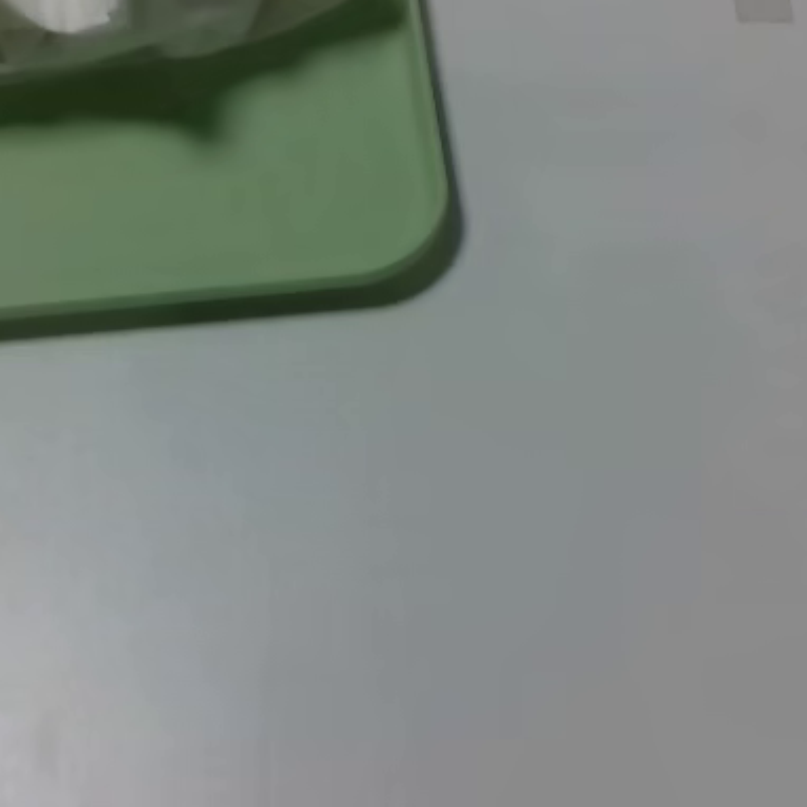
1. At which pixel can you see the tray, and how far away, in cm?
(43, 229), 41.8 cm
